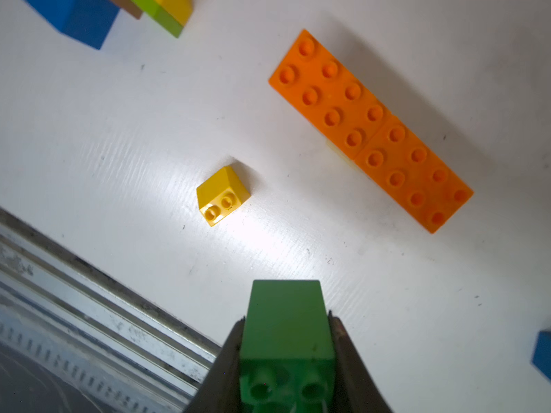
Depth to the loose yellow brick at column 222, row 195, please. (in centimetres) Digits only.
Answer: 17.3
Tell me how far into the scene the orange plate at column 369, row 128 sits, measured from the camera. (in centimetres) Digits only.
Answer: 12.9
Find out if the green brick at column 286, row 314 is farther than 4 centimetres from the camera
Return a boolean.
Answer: True
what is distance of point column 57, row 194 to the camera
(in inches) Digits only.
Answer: 8.6
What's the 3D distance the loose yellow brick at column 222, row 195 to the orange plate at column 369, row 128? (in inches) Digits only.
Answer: 4.2
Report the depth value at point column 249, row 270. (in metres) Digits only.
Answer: 0.217
